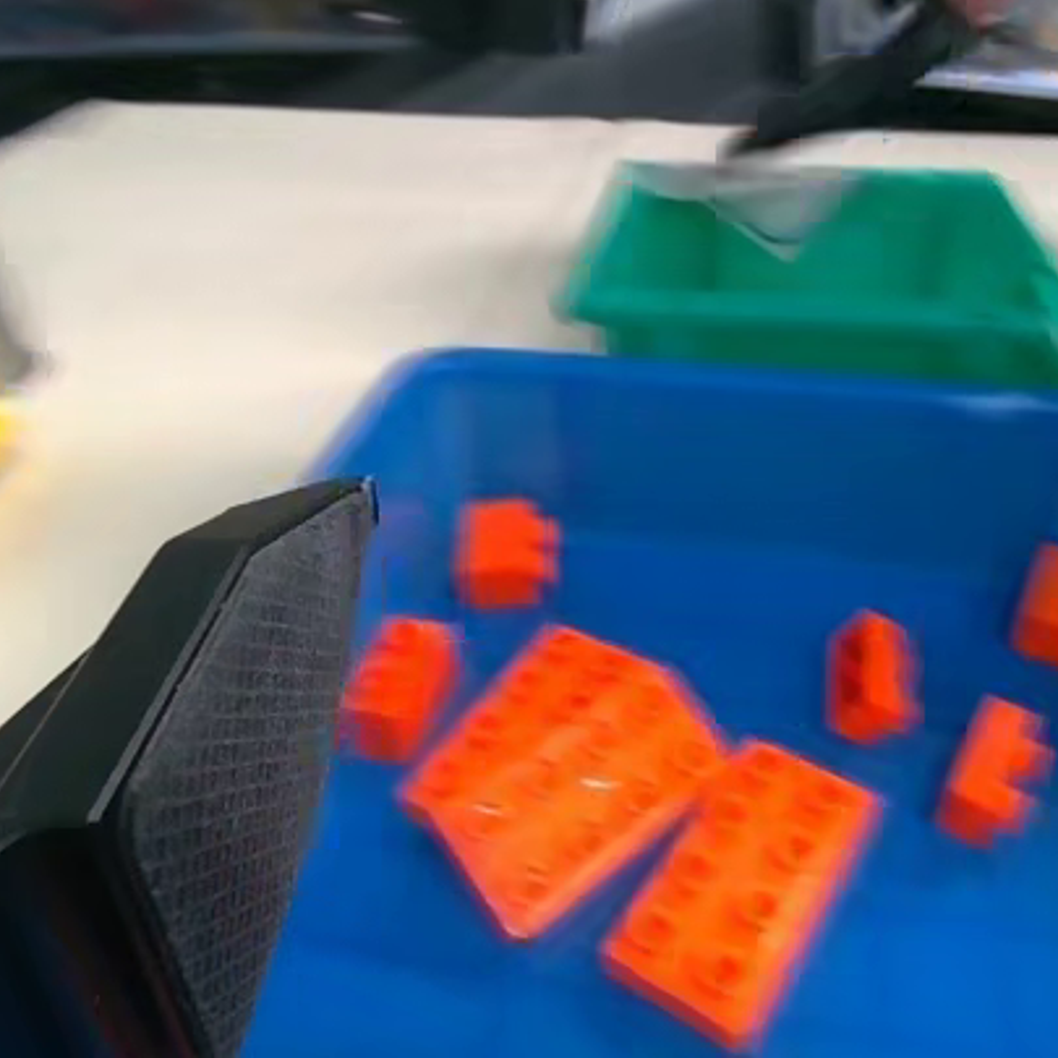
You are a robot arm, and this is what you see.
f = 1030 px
The physical width of the orange plate brick at pixel <711, 941> comes out to 3.2 cm.
From one end to the other, the orange plate brick at pixel <711, 941> is roughly 6.0 cm.
